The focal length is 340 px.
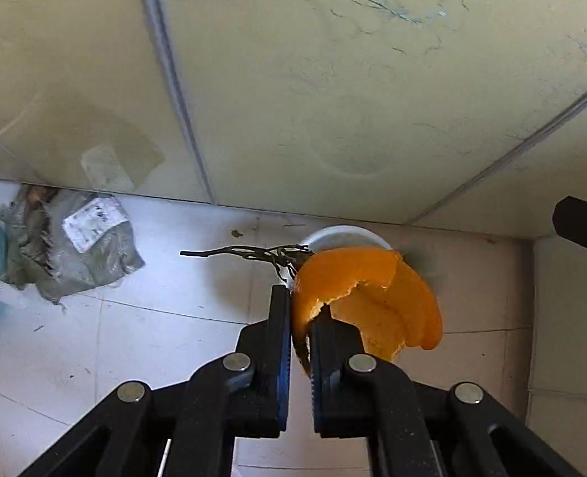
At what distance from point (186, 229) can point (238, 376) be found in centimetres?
55.3

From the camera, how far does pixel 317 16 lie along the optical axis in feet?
0.673

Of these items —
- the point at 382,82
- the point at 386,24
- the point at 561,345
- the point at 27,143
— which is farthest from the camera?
the point at 561,345

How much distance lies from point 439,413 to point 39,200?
0.684 m

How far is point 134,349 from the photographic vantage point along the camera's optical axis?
21.37 inches

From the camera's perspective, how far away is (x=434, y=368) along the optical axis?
0.583 m

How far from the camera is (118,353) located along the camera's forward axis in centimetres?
53.7

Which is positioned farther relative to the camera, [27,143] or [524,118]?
[27,143]

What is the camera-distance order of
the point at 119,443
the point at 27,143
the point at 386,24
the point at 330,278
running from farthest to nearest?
the point at 27,143 → the point at 386,24 → the point at 330,278 → the point at 119,443

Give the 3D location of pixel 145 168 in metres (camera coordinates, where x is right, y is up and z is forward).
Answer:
(-0.226, 0.104, 0.480)

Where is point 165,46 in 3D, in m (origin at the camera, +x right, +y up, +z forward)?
(-0.110, 0.159, 0.242)

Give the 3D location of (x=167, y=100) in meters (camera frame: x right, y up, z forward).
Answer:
(-0.133, 0.142, 0.321)

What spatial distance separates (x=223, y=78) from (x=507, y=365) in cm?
73.9

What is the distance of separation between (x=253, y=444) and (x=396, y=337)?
1.760ft

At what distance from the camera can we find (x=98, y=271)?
21.51 inches

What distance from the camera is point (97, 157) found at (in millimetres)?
456

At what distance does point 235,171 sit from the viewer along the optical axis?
0.476 metres

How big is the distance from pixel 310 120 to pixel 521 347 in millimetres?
659

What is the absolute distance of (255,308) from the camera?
581 millimetres

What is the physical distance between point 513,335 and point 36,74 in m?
0.914

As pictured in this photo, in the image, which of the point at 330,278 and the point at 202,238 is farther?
the point at 202,238

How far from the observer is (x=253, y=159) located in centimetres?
44.0

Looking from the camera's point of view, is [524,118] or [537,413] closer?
[524,118]
